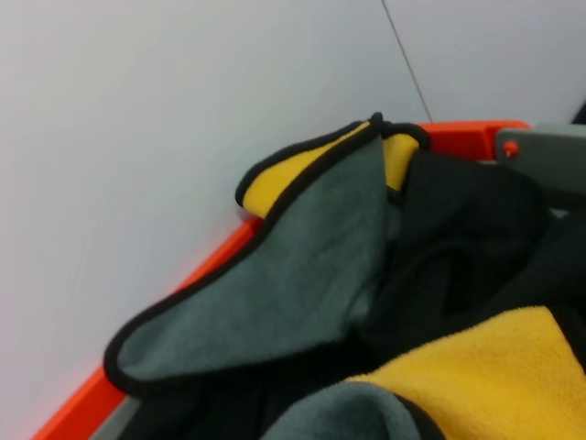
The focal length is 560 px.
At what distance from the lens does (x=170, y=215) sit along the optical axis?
387 millimetres

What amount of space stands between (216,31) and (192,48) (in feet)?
0.072

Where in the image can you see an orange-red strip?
(212, 266)

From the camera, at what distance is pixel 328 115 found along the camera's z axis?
0.452m

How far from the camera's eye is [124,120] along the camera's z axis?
0.360m

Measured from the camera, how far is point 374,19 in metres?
0.470

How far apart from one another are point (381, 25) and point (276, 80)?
119 mm

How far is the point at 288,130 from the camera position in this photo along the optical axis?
1.417ft

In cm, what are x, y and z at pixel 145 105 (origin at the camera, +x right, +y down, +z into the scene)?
(-9.3, -7.6, 36.7)

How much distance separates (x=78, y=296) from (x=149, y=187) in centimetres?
8.4

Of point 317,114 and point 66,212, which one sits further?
point 317,114

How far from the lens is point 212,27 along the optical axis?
1.266 ft

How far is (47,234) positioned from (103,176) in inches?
1.92

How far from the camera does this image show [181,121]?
1.254ft

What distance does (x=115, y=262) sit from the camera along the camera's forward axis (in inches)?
14.58

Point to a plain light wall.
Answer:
[184,92]

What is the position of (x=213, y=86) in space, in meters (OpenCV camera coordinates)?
(-0.051, -0.095, 0.392)

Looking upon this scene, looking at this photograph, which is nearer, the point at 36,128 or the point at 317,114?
the point at 36,128
